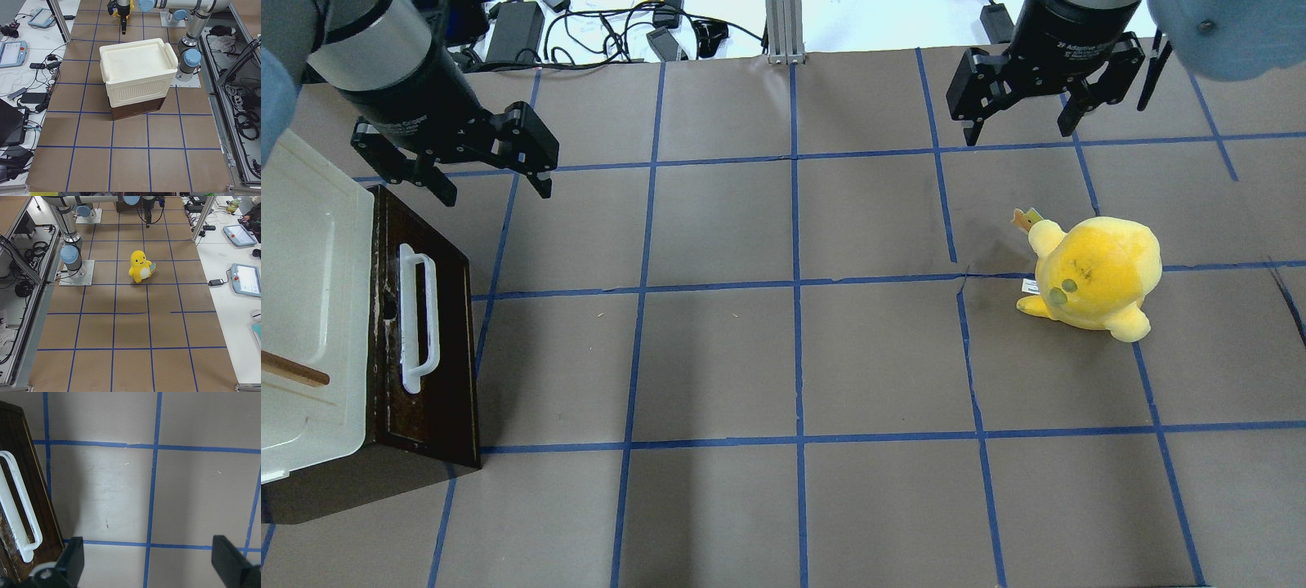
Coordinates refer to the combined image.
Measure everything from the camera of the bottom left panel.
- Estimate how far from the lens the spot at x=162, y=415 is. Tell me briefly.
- Maybe 17.7 inches.
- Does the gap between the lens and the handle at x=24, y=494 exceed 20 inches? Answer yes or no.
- No.
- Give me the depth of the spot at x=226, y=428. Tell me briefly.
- Maybe 17.8 inches.
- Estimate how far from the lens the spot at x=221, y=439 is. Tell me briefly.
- Approximately 18.0 inches.
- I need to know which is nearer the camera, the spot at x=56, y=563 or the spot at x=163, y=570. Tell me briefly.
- the spot at x=56, y=563
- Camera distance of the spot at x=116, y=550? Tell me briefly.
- The spot at x=116, y=550 sits about 20.7 inches away.
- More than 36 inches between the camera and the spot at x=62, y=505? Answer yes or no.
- No.
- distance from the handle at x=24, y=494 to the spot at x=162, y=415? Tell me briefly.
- Straight line: 12.1 inches.
